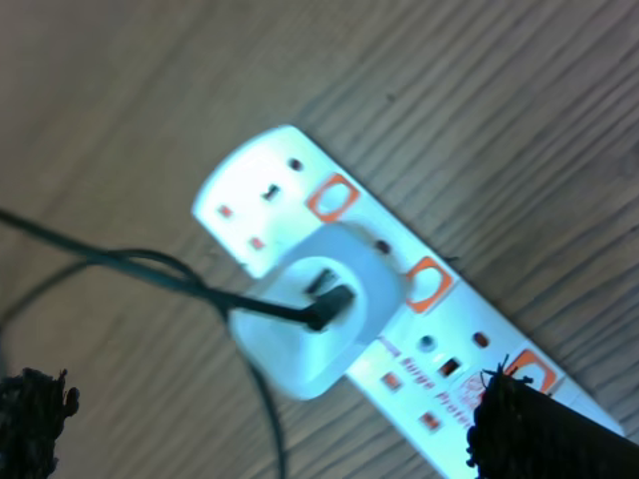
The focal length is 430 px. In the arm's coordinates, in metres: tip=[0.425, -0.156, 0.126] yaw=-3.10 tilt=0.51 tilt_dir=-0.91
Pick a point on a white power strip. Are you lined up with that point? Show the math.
White power strip: at (280, 190)
Where the gripper would land: (332, 327)
Gap right in the picture ~ -0.032 m
Gap up in the picture ~ 0.055 m
Picture right, in the arm's axes = (cos(yaw), sin(yaw)) = (cos(-3.10), sin(-3.10)) = (-0.999, -0.042)
Picture up, in the arm's axes = (-sin(yaw), cos(yaw)) = (0.042, -0.999)
Move = gap right * picture right + gap up * picture up = -0.032 * (-0.999, -0.042) + 0.055 * (0.042, -0.999) = (0.034, -0.054) m
Target = tip + move = (0.425, -0.156) + (0.034, -0.054) = (0.459, -0.210) m
Length of the move = sqrt(0.034**2 + (-0.054)**2) = 0.064 m
Lined up (within 0.02 m)? 0.064 >= 0.02, so no
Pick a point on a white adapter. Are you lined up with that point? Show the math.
White adapter: at (302, 357)
Where the gripper would land: (332, 327)
Gap right in the picture ~ -0.012 m
Gap up in the picture ~ -0.013 m
Picture right, in the arm's axes = (cos(yaw), sin(yaw)) = (cos(-3.10), sin(-3.10)) = (-0.999, -0.042)
Picture up, in the arm's axes = (-sin(yaw), cos(yaw)) = (0.042, -0.999)
Move = gap right * picture right + gap up * picture up = -0.012 * (-0.999, -0.042) + (-0.013) * (0.042, -0.999) = (0.011, 0.013) m
Target = tip + move = (0.425, -0.156) + (0.011, 0.013) = (0.436, -0.143) m
Length of the move = sqrt(0.011**2 + 0.013**2) = 0.017 m
Lined up (within 0.02 m)? 0.017 < 0.02, so yes
